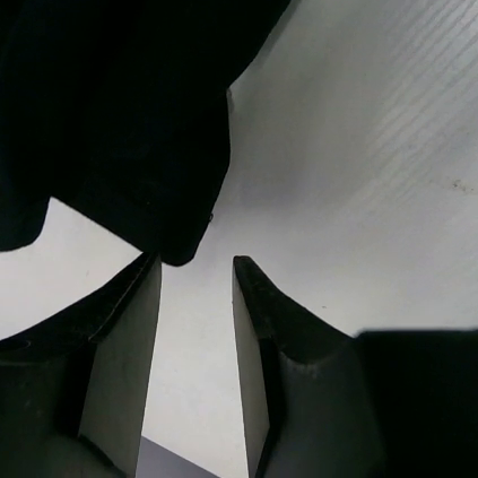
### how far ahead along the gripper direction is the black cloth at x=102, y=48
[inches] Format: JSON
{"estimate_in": 1.3}

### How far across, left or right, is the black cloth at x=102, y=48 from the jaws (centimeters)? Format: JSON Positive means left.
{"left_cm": 2.6}

